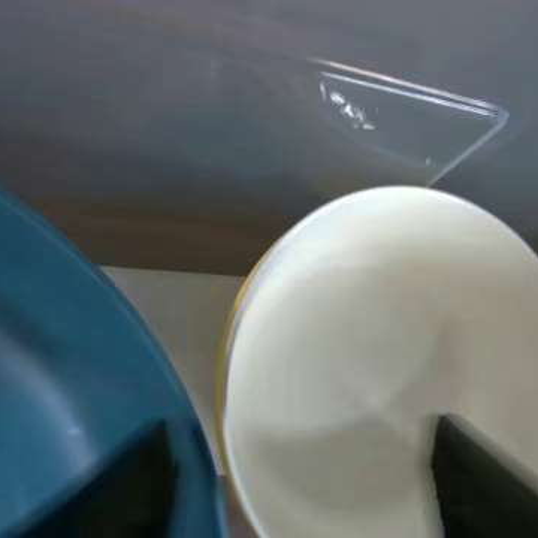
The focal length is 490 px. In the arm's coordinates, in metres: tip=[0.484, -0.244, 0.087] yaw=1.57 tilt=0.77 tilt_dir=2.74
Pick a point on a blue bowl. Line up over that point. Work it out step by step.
Blue bowl: at (2, 374)
Where the gripper would land: (226, 417)
Gap right in the picture ≈ -0.065 m
Gap up in the picture ≈ 0.013 m
Picture right, in the arm's axes = (cos(yaw), sin(yaw)) = (cos(1.57), sin(1.57)) = (0.001, 1.000)
Picture up, in the arm's axes = (-sin(yaw), cos(yaw)) = (-1.000, 0.001)
Move = gap right · picture right + gap up · picture up = -0.065 · (0.001, 1.000) + 0.013 · (-1.000, 0.001) = (-0.013, -0.065) m
Goal = tip + move = (0.484, -0.244) + (-0.013, -0.065) = (0.471, -0.309) m
Length of the move = √((-0.013)² + (-0.065)²) = 0.066 m
Lined up to begin with (within 0.02 m)? 0.066 ≥ 0.02, so no
